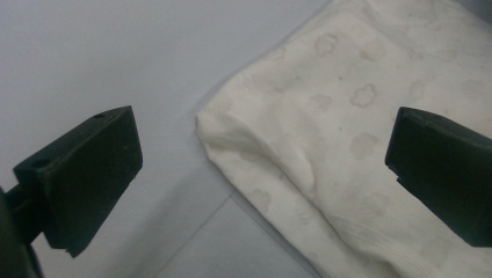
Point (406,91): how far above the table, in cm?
2.2

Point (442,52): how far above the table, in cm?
1.9

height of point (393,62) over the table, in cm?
2.5

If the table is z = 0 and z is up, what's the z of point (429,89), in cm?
2.4

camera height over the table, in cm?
15.1

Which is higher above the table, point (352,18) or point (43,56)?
point (352,18)

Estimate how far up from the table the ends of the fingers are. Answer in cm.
5.3

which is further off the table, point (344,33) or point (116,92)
point (344,33)

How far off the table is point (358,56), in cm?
2.2

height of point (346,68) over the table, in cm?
1.8

